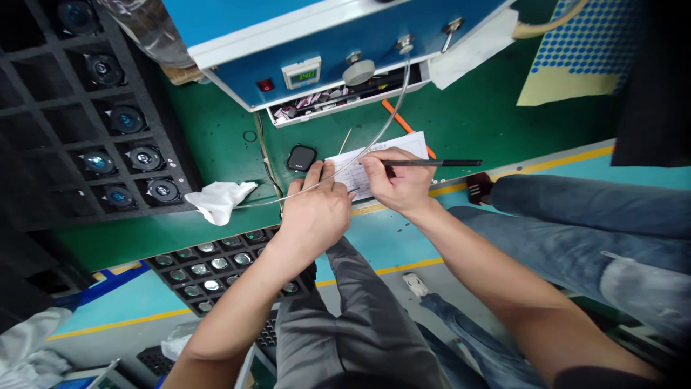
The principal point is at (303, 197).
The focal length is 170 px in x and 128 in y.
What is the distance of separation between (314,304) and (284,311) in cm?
10.3

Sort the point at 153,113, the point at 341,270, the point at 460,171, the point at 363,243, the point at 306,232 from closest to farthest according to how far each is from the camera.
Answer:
the point at 306,232
the point at 153,113
the point at 460,171
the point at 341,270
the point at 363,243

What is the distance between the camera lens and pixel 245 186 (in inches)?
10.54

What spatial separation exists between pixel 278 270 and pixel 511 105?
40.9 cm

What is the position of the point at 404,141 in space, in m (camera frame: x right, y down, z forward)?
(0.143, -0.105, 0.246)

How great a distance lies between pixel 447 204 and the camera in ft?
3.288

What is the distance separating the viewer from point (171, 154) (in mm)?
237

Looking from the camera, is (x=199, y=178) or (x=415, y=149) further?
(x=199, y=178)

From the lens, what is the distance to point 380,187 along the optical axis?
0.715 feet

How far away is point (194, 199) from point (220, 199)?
0.112 feet

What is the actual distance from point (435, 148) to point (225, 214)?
1.105ft

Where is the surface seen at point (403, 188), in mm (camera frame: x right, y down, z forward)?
(118, -13, 206)

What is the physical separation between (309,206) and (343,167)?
11.1cm

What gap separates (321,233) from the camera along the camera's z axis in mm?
191

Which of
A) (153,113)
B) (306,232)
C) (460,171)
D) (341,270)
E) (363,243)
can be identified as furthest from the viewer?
(363,243)

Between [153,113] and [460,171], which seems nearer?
[153,113]

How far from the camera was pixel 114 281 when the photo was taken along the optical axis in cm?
100.2

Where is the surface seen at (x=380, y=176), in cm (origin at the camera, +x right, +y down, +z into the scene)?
(9.5, -3.4, 21.4)

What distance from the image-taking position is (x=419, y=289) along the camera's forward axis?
1.176 m

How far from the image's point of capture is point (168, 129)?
0.233 meters

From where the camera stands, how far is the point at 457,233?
228 millimetres

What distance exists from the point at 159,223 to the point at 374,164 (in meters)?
0.395
